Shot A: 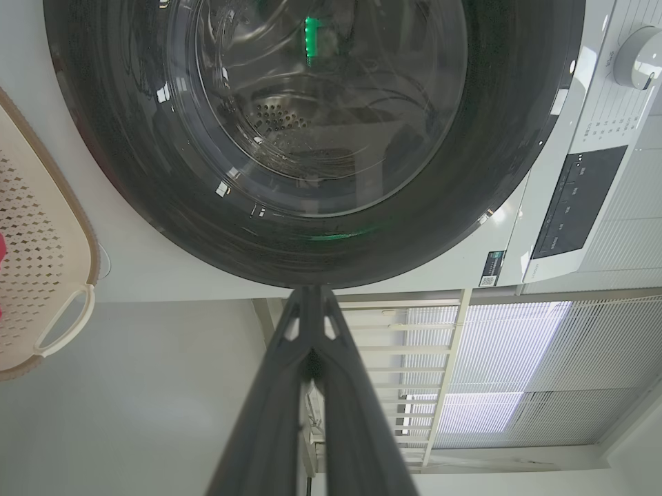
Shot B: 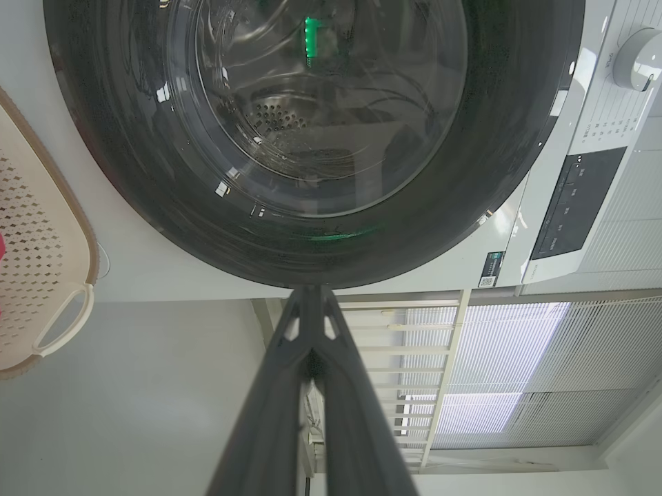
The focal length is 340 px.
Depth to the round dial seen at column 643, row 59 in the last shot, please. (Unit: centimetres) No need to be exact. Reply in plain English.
It's roughly 34 cm from the lens.
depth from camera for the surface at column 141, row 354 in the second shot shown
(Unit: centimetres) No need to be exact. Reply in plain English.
It's roughly 75 cm from the lens.
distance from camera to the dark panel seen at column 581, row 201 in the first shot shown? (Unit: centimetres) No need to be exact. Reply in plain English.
It's roughly 44 cm from the lens.
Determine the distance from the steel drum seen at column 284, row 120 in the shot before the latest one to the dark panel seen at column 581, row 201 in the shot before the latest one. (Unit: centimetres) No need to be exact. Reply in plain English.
Estimated: 38 cm.
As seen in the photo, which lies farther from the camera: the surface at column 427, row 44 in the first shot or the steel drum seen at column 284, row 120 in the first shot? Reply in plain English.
The steel drum seen at column 284, row 120 in the first shot is the more distant one.
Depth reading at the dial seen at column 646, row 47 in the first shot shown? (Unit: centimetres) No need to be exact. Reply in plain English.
Somewhere near 33 cm.
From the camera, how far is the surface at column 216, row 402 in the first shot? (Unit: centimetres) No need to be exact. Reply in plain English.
It's about 113 cm away.
